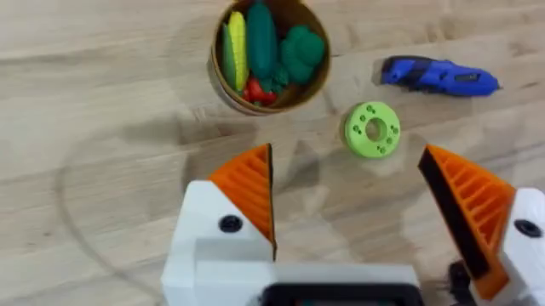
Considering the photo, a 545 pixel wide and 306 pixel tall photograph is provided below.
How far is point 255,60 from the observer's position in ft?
1.14

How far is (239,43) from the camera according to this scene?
349 mm

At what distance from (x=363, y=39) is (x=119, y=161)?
355 mm

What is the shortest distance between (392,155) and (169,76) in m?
0.31

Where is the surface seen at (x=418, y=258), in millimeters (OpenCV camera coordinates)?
(211, 146, 440)

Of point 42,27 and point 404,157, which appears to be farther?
point 404,157

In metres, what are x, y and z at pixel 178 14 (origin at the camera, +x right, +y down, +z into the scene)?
(-0.110, -0.171, 0.374)

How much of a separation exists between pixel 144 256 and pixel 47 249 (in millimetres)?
97

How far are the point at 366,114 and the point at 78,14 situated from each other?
0.37 m

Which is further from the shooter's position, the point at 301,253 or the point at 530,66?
the point at 530,66

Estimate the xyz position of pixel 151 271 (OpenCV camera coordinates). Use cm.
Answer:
(-13.4, 13.0, 34.9)

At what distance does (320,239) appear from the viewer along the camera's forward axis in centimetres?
39.8

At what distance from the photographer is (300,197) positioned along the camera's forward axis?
396mm

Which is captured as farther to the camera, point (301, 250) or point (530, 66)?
point (530, 66)

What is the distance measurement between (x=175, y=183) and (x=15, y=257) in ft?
0.57

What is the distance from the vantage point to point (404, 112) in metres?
0.45

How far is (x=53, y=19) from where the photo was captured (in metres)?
0.34

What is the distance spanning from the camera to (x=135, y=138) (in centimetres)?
35.4

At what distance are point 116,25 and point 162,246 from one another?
0.26m

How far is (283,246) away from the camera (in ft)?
1.26

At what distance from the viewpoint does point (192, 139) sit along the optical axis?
37.1 centimetres
